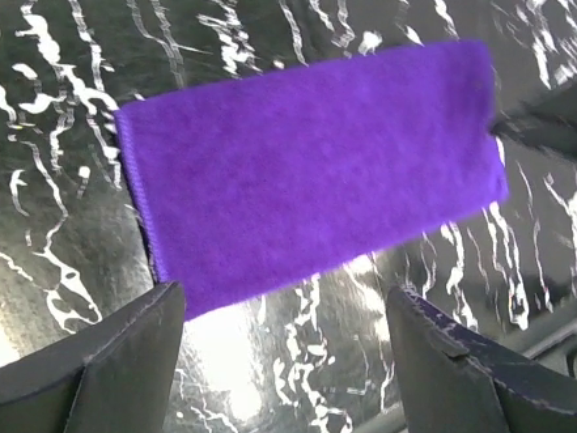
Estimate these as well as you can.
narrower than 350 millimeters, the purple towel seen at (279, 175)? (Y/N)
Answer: Y
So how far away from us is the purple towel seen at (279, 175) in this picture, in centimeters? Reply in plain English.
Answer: From the viewpoint of this photo, the purple towel seen at (279, 175) is 35.6 centimeters away.
